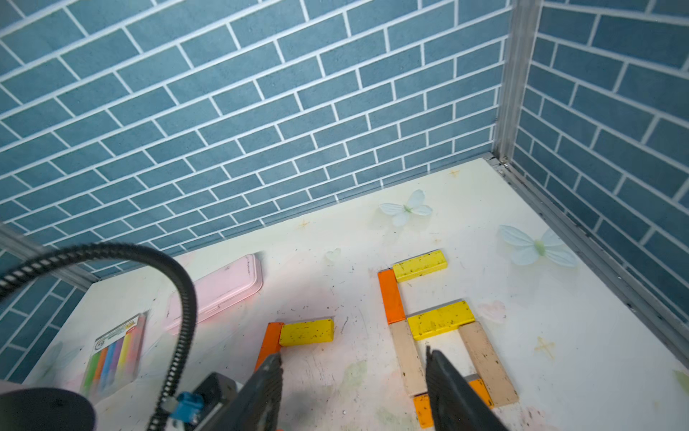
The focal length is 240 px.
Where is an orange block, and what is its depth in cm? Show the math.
Location: (386, 276)
Opposite edges: (385, 270), (397, 321)
Apparent span = √((397 - 385)² + (321 - 270)²) = 52 px
Actual span ≈ 8.5 cm
Depth = focal length · actual span / apparent span = 240 · 8.5 / 52 = 39.2 cm
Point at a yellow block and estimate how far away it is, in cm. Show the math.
Location: (429, 262)
Opposite edges: (394, 274), (444, 257)
Apparent span = √((444 - 394)² + (274 - 257)²) = 53 px
Actual span ≈ 9.0 cm
Depth = focal length · actual span / apparent span = 240 · 9.0 / 53 = 40.8 cm
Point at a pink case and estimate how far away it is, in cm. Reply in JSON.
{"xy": [235, 282], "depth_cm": 50.0}
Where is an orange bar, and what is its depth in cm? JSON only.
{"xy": [422, 412], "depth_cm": 29.6}
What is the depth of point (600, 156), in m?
0.376
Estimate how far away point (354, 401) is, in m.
0.335
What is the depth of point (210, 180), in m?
0.570
